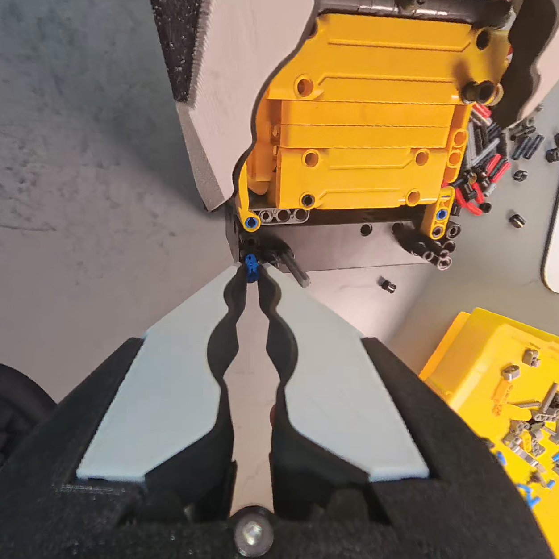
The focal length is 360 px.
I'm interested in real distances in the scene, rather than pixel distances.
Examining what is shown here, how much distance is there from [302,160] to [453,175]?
7.1cm

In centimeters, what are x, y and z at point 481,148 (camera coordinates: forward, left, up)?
(25.8, -13.5, 8.8)

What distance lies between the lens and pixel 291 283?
0.393ft

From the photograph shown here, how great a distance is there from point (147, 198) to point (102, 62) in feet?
0.22

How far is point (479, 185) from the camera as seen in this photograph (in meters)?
0.27

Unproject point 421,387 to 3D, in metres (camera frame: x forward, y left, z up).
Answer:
(0.082, -0.032, -0.025)

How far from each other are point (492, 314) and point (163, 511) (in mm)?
262

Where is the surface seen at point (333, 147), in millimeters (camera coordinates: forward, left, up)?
(147, -21, 51)

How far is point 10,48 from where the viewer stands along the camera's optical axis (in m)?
0.17

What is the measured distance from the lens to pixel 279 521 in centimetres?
5.1

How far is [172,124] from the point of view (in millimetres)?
200

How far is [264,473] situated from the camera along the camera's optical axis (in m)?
0.29

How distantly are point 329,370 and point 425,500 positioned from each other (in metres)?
0.03

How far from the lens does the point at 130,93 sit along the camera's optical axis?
189 millimetres

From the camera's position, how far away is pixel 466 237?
0.929ft

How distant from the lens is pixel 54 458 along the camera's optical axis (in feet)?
0.20

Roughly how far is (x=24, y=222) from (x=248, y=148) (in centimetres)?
14.8
